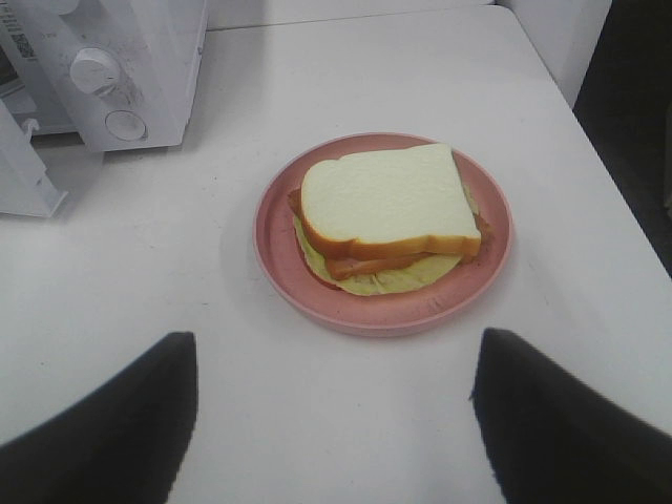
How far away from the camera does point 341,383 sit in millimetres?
370

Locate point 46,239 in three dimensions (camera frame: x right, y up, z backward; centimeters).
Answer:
(-25.9, -0.6, -47.4)

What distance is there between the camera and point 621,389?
1.173 feet

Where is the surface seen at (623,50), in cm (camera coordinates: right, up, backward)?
(95.5, 60.7, -176.6)

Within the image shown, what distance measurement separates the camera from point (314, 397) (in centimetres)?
36.5

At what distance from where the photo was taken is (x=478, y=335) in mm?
388

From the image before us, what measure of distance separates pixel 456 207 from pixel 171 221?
0.254m

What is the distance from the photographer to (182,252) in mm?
455

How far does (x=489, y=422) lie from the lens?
0.113 metres

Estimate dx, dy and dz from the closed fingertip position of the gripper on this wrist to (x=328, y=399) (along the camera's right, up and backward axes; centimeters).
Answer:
(-0.6, -8.4, -24.3)

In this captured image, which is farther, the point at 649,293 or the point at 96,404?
the point at 649,293

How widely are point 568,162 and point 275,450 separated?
36.8cm

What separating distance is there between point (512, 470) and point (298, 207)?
33.2cm

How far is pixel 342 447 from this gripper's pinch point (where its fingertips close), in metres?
0.247

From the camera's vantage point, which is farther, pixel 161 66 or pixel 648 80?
pixel 648 80

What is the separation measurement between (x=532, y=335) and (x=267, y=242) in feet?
0.714

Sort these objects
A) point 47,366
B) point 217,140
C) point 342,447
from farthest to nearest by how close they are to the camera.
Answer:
point 217,140
point 47,366
point 342,447

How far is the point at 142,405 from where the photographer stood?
8.8 cm

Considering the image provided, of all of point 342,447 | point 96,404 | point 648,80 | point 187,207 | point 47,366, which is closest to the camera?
point 96,404

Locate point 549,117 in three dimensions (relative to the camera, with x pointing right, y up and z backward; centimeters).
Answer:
(22.0, 12.0, -54.6)

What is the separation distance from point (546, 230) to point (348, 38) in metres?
0.366

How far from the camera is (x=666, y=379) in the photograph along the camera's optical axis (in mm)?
360

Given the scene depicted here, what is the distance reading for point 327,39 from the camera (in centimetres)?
66.7

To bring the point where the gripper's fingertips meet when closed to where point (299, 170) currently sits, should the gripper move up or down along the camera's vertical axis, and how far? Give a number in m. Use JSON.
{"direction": "up", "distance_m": 0.087}

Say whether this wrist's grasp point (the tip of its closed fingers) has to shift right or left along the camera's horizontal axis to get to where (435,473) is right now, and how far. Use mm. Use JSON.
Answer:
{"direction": "right", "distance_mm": 61}

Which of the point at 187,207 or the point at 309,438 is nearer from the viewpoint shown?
the point at 309,438

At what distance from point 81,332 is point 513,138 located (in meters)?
0.428
